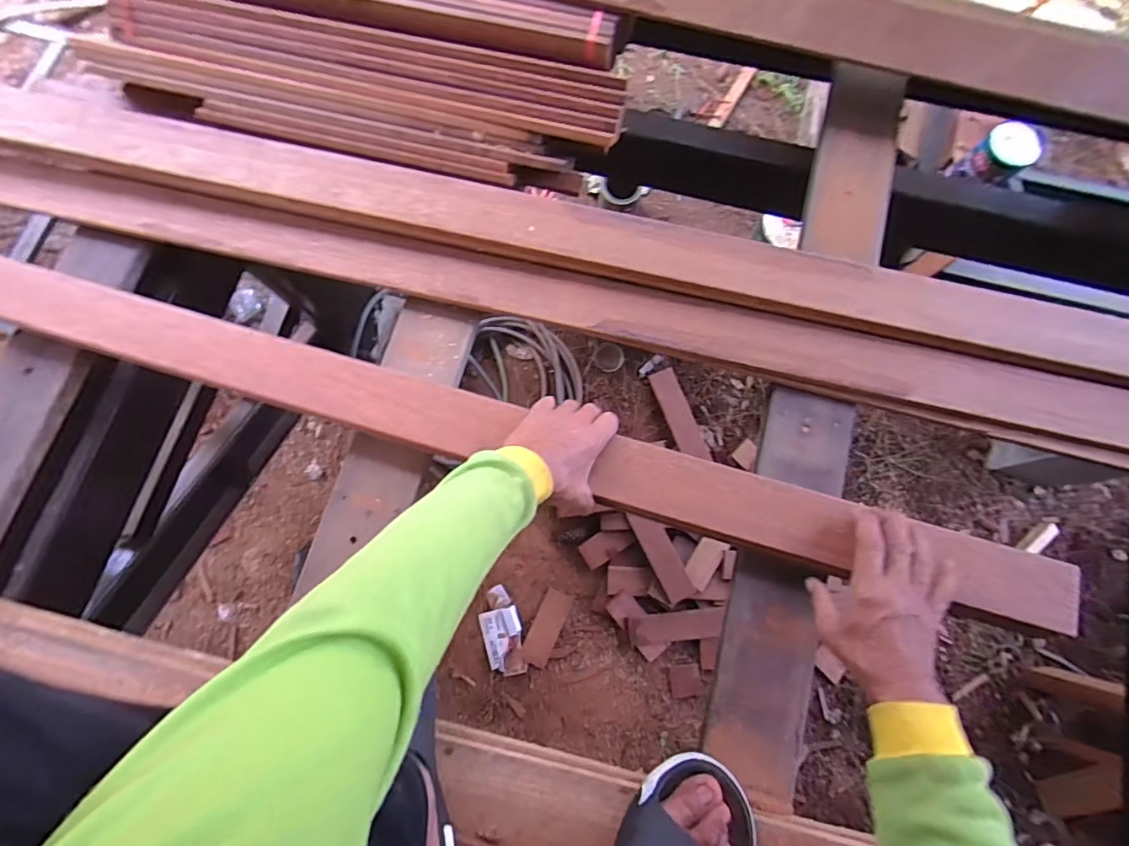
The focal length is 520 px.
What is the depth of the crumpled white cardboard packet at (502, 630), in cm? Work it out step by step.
Edges: (493, 586), (513, 676)
Physical size ≈ 21.4 cm
Size in pixels = √((513 - 493)² + (676 - 586)²) = 92 px
Depth = focal length · physical size / size in pixels = 520 · 21.4 / 92 = 121.0 cm
